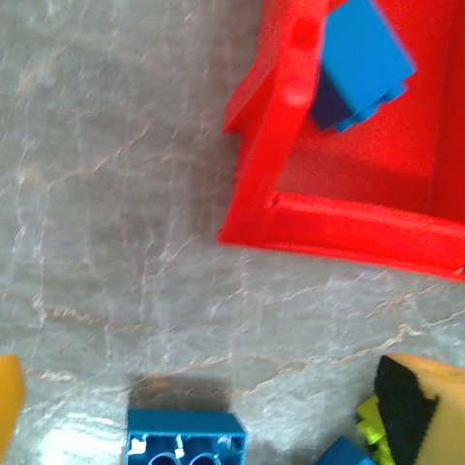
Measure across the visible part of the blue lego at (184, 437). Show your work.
Real size ≈ 4.7 cm
Edge pixels: (126, 437), (246, 437)
Size in pixels = 246 - 126 = 120 px
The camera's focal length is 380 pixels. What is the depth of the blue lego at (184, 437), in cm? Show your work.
Depth = focal length · real size / size in pixels = 380 · 4.7 / 120 = 14.9 cm
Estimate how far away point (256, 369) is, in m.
0.175
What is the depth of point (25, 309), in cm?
16.0
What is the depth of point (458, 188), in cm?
17.3
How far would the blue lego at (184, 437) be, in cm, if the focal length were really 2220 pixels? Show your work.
Depth = focal length · real size / size in pixels = 2220 · 4.7 / 120 = 87.0 cm
